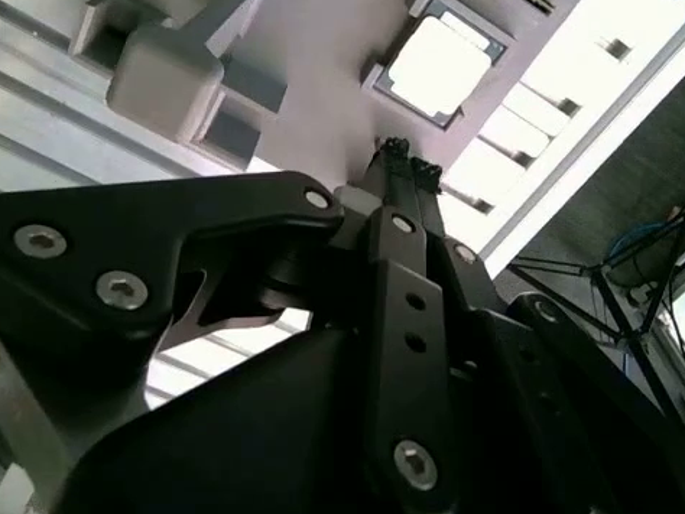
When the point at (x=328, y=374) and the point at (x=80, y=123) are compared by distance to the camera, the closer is the point at (x=328, y=374).
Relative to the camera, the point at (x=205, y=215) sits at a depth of 9.4 centimetres.
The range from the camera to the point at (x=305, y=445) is 7.0 centimetres.
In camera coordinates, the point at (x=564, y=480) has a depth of 7.2 centimetres.
